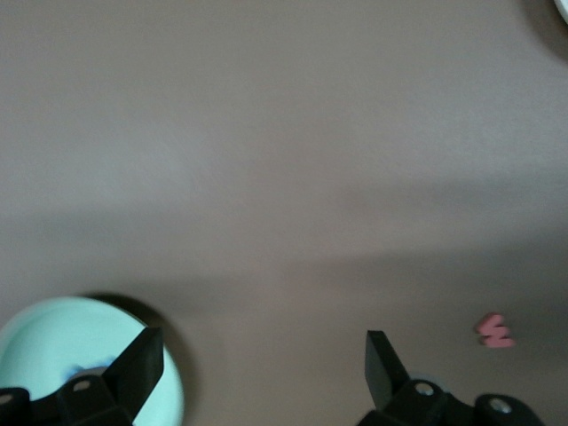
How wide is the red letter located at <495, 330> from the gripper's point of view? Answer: Around 28 mm, I'd say.
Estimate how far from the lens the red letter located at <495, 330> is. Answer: It's about 341 mm away.
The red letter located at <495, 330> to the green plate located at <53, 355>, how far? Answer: Approximately 463 mm.
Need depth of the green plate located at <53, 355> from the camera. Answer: The green plate located at <53, 355> sits about 369 mm away.
